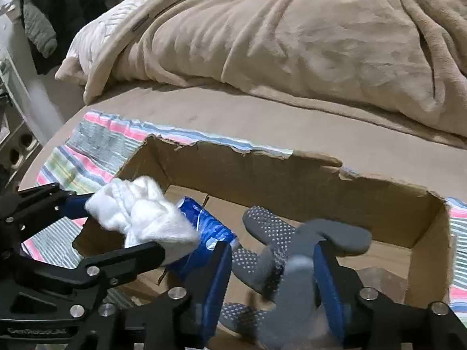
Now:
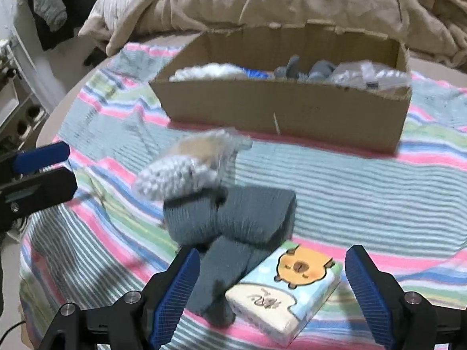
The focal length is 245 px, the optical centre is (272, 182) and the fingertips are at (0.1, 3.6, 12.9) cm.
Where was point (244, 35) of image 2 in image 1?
[201, 153]
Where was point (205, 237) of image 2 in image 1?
out of view
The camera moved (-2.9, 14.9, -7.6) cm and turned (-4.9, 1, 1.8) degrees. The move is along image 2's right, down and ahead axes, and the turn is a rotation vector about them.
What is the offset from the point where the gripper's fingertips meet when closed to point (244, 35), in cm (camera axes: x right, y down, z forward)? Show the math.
Same point in image 1: (201, 153)
Lens distortion: too large to triangulate
Depth ≈ 27.2 cm
Right of the camera ≈ -3.5 cm
Down from the camera ≈ -18.8 cm
Offset = (right, down, depth) − fingertips = (-3.5, -18.8, 27.2) − (0.1, 3.6, 12.9) = (-3.6, -22.4, 14.3) cm
Between the fingers? no
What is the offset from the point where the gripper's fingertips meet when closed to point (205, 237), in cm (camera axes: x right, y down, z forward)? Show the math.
Same point in image 1: out of view, so can't triangulate
Depth ≈ 16.7 cm
Right of the camera ≈ -4.7 cm
Down from the camera ≈ 3.9 cm
Offset = (right, down, depth) − fingertips = (-4.7, 3.9, 16.7) − (0.1, 3.6, 12.9) = (-4.8, 0.3, 3.8) cm
Between the fingers? no
